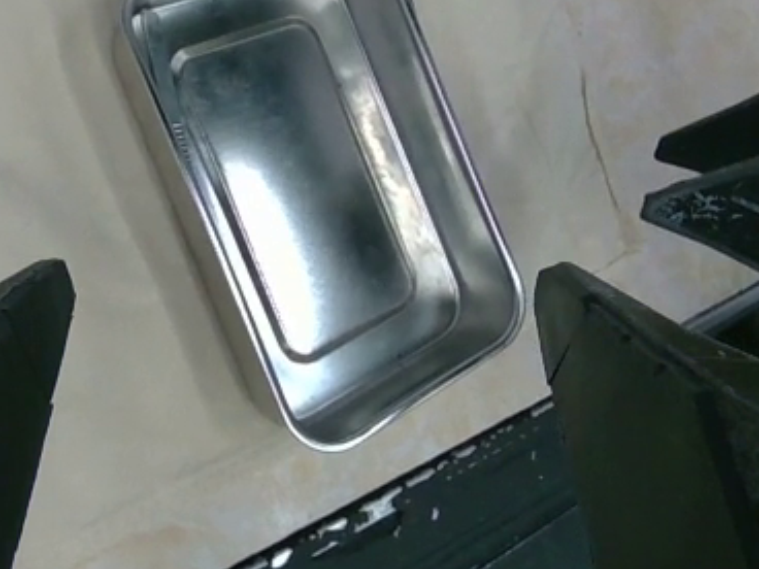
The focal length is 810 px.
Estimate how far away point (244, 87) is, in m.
0.43
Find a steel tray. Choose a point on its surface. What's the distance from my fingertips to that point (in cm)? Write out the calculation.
Where the fingertips would meet: pixel (304, 284), depth ≈ 14.9 cm
Steel tray: pixel (277, 71), depth ≈ 43.8 cm
Forward = object depth − fingertip depth = 43.8 − 14.9 = 28.9 cm
Right of the fingertips ≈ -1.3 cm
Down from the fingertips ≈ -7.9 cm
Total distance = √(forward² + right² + down²) = √(28.9² + (-1.3)² + (-7.9)²) = 30.0 cm
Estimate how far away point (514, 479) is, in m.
0.47
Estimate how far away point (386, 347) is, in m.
0.44
